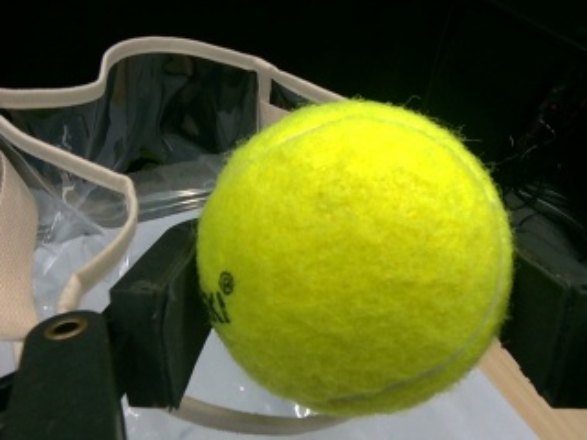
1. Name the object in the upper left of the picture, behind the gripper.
It is a clear plastic bag with beige fabric trim.
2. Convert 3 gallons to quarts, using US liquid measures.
Three US gallons equal 12 quarts.
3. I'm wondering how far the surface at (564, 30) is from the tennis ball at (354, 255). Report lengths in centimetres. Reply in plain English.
A string stretched from the tennis ball at (354, 255) to the surface at (564, 30) would measure 168.5 cm.
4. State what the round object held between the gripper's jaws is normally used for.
Playing tennis
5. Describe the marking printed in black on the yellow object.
It has partly visible black lettering with a registered trademark symbol above it.
